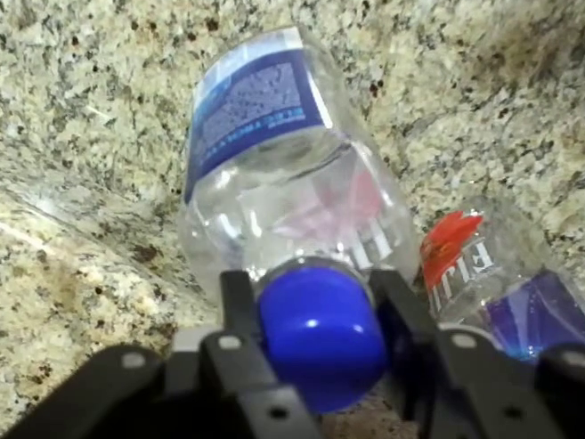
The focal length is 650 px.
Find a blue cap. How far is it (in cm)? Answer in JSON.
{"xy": [324, 344], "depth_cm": 14.9}
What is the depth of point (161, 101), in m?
0.423
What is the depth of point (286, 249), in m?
0.182
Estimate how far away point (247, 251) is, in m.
0.189
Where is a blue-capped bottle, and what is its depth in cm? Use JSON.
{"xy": [293, 194], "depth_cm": 19.1}
